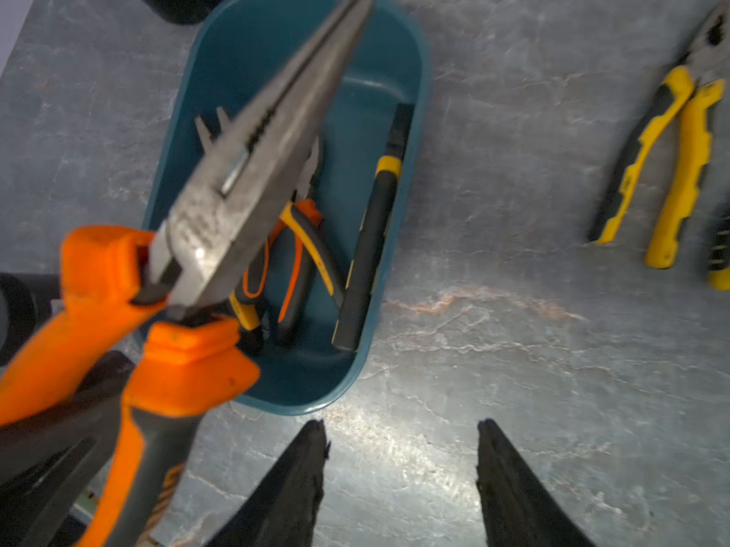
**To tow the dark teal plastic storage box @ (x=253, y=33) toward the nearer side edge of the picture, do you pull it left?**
yes

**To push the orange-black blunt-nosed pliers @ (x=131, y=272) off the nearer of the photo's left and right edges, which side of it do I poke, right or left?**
right

